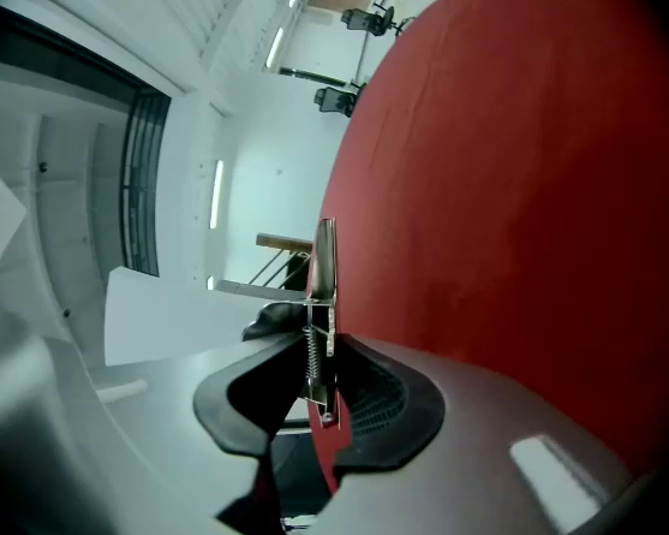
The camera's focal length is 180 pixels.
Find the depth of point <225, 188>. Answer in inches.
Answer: 112.7
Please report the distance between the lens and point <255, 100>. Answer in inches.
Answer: 92.1
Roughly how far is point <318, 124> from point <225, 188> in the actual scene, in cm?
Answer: 215.1
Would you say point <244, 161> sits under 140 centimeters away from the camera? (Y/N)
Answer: N
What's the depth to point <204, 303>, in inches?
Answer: 35.2
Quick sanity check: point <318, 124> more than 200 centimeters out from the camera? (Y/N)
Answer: Y
